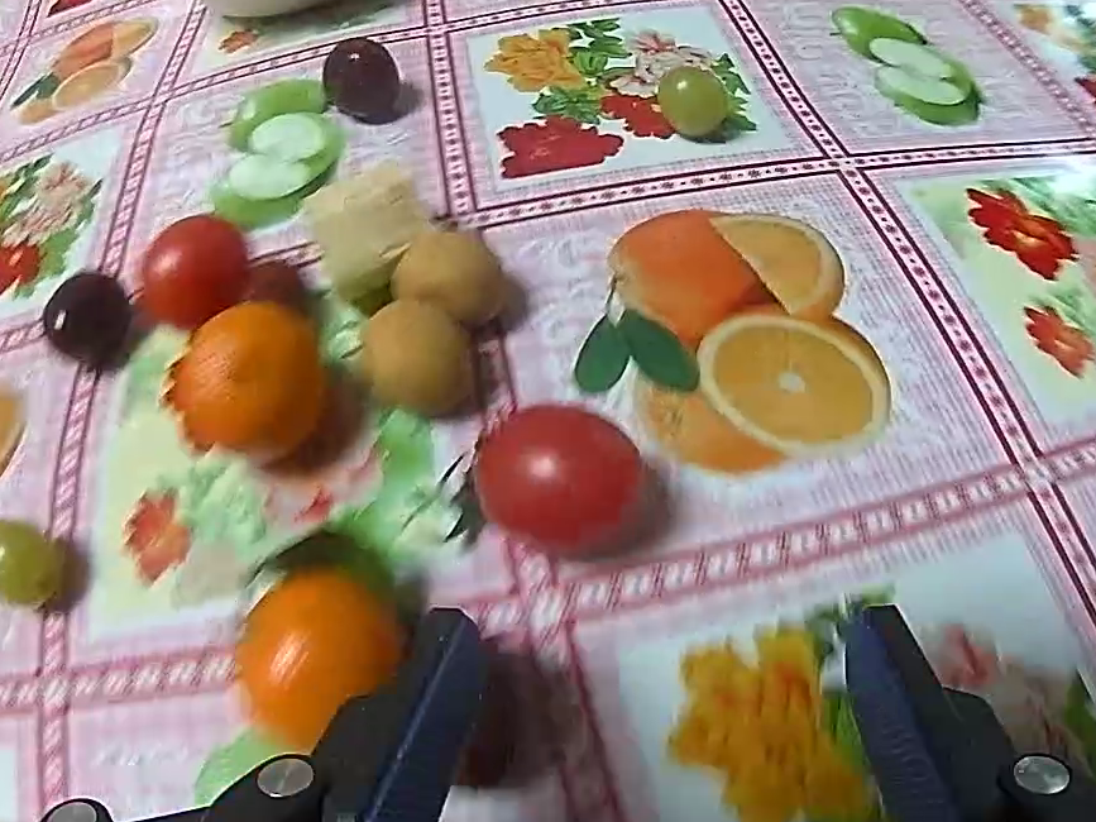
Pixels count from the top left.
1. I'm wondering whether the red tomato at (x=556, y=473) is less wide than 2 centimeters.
no
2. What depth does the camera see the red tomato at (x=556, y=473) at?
143 millimeters
